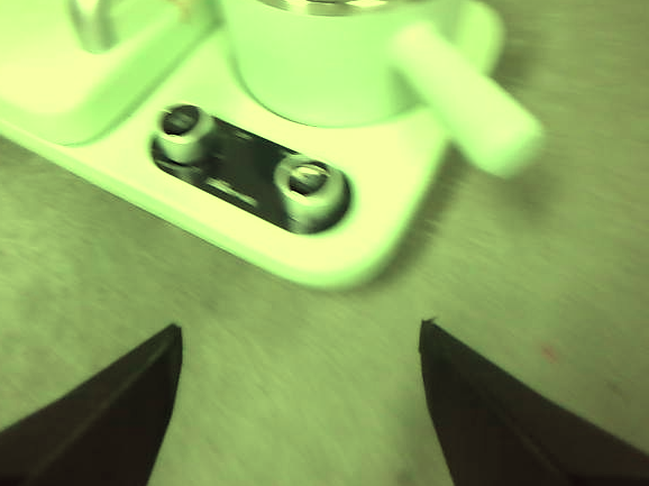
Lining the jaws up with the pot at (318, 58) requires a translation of 10 millimeters to the right and 54 millimeters up.
